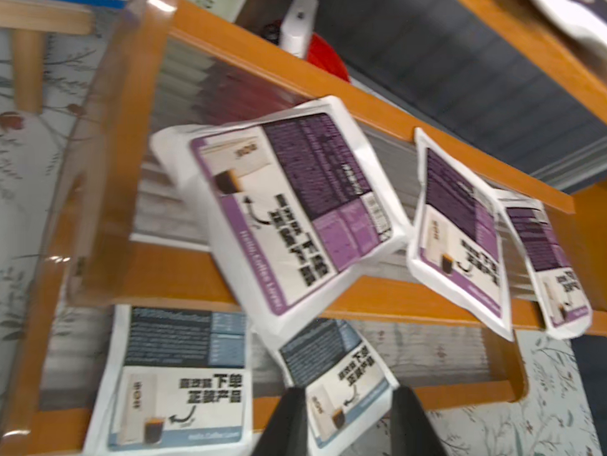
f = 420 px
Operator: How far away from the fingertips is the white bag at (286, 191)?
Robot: 4.6 in.
